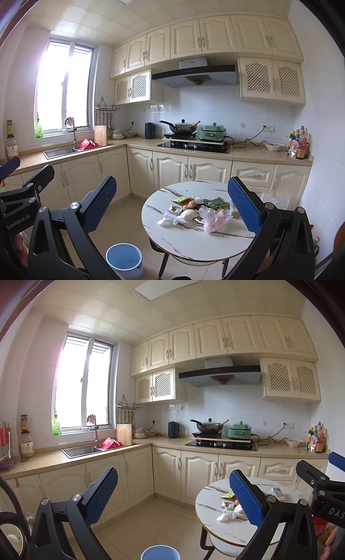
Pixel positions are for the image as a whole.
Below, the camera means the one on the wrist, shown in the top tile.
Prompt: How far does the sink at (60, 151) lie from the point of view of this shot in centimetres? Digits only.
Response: 112.2

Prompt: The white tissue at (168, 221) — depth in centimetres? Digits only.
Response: 44.3

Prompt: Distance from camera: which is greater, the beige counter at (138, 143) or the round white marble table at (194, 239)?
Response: beige counter

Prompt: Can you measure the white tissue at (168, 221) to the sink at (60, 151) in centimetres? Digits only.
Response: 141.3

